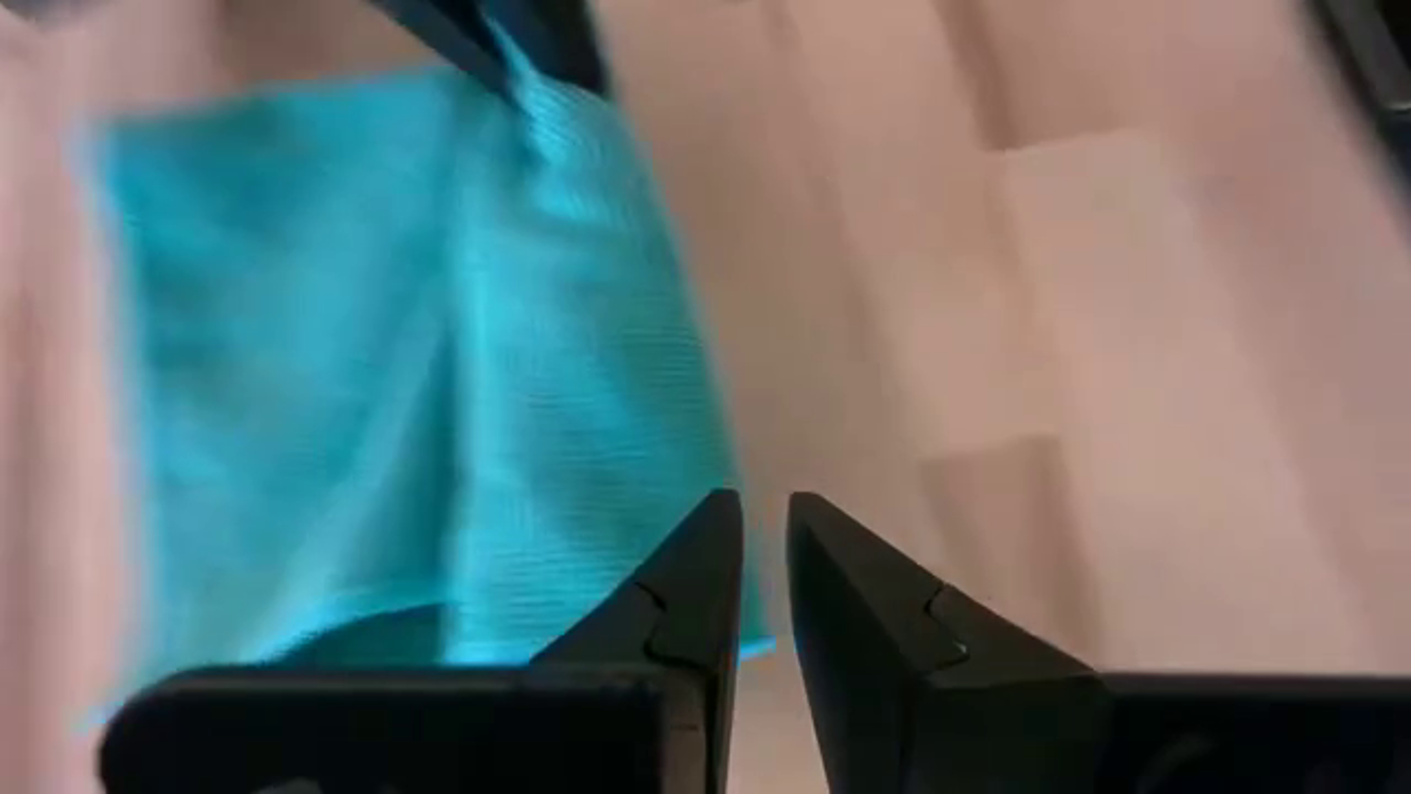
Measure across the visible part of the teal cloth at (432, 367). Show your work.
Physical size ~ 12.1 cm
Edge pixels: (131, 385), (705, 351)
Apparent size = sqrt((705 - 131)**2 + (385 - 351)**2) = 575 px
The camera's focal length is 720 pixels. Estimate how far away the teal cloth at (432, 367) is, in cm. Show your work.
Depth = focal length * physical size / apparent size = 720 * 12.1 / 575 = 15.2 cm
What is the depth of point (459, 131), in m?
0.162
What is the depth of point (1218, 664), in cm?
14.4
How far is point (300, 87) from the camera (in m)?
0.165
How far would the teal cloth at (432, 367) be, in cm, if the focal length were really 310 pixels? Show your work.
Depth = focal length * physical size / apparent size = 310 * 12.1 / 575 = 6.5 cm
